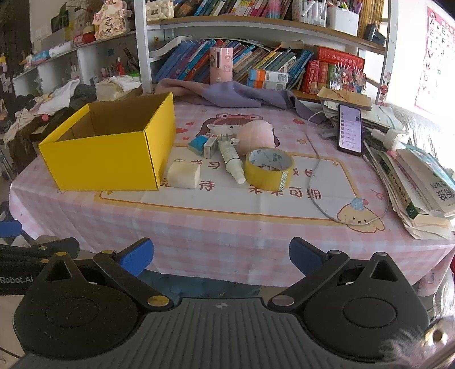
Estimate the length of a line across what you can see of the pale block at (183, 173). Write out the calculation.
True size ≈ 5.0 cm
Edge pixels: (182, 188), (184, 161)
Apparent size = √((184 − 182)² + (188 − 161)²) = 27 px
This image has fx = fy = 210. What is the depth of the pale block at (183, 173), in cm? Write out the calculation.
Distance = focal length × true size / apparent size = 210 × 5.0 / 27 = 38.9 cm
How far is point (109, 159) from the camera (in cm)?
31.5
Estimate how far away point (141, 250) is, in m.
0.112
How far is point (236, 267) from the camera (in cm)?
36.2
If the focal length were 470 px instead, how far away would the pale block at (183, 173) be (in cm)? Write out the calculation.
Distance = focal length × true size / apparent size = 470 × 5.0 / 27 = 87.0 cm
